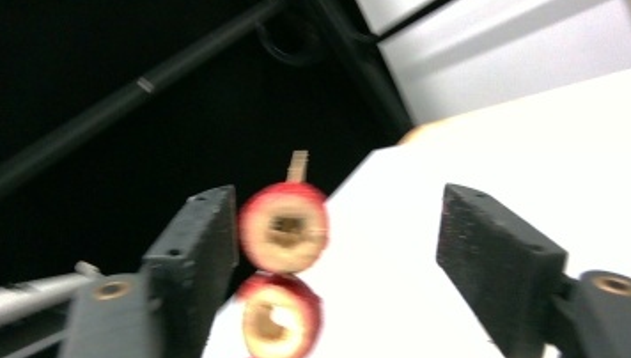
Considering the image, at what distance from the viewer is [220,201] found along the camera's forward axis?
100 mm

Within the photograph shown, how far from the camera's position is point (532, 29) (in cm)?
135.6

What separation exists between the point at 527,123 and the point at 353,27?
115.3 cm

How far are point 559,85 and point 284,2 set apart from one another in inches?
40.58

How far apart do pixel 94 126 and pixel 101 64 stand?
193 mm

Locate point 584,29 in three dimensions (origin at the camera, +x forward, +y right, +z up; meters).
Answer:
(1.267, 0.863, 0.482)

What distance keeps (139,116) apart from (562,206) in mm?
1169

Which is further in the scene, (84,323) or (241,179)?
(241,179)

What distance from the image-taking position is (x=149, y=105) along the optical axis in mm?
1191

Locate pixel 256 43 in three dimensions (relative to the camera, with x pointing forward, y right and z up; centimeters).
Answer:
(139.6, -21.5, 49.0)

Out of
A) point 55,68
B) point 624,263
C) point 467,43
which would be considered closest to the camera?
point 624,263

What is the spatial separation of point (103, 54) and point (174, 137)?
313 millimetres

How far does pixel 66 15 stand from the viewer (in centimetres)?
108.2

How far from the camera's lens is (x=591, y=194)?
0.885ft

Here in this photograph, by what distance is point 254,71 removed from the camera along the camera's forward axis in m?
1.39

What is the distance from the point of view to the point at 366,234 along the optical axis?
0.42 metres

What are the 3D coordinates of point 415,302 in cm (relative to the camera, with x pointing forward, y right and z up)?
(28.6, 7.4, -9.2)

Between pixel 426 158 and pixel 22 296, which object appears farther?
pixel 426 158

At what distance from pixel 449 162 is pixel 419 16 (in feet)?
3.11

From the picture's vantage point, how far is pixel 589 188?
0.902ft

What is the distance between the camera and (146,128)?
1.18m

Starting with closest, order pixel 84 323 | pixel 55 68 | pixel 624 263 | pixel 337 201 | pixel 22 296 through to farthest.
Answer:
pixel 84 323 → pixel 22 296 → pixel 624 263 → pixel 337 201 → pixel 55 68

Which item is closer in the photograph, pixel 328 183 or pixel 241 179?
pixel 241 179
